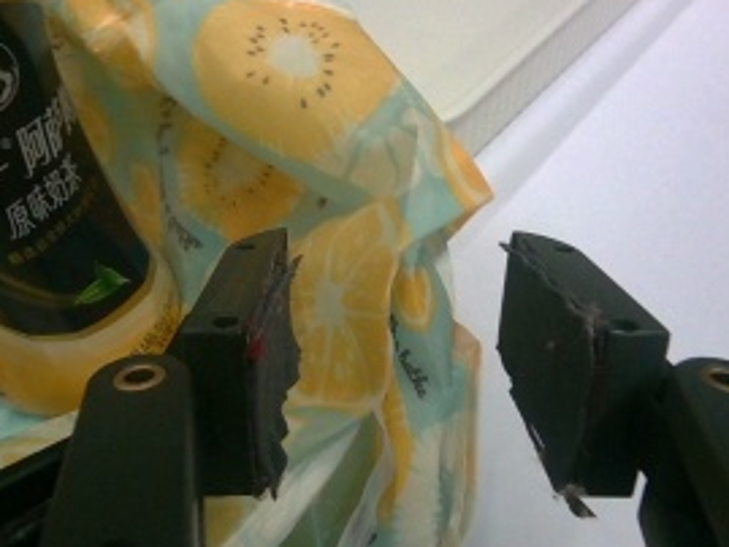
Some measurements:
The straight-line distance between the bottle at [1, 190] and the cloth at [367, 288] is 7 centimeters.
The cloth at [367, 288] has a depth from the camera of 11 centimeters.
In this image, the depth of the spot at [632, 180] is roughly 22 centimeters.
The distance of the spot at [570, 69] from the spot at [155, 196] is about 19 centimeters.
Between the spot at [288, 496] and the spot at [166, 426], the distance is 5 centimeters.
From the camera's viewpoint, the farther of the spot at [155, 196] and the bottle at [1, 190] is the spot at [155, 196].
